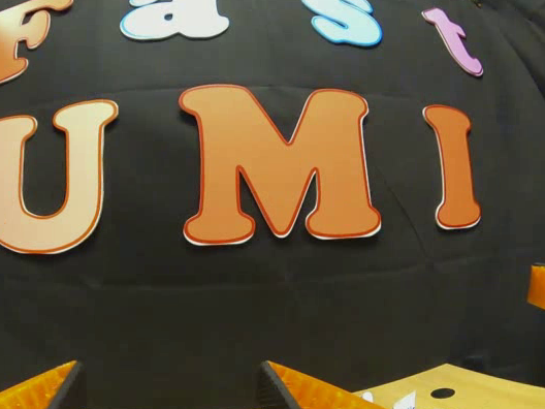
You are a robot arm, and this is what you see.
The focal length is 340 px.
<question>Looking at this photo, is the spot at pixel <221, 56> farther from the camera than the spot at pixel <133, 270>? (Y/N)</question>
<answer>Y.</answer>
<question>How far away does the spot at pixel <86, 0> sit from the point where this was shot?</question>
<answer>I'd say 0.580 m.</answer>
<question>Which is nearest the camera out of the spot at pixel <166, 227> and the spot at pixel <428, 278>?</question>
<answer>That's the spot at pixel <166, 227>.</answer>
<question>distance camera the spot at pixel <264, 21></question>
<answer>It's 0.657 m away.</answer>
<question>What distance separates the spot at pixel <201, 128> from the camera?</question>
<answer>0.579 m or so.</answer>
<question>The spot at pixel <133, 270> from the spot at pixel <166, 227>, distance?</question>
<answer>approx 0.104 m</answer>
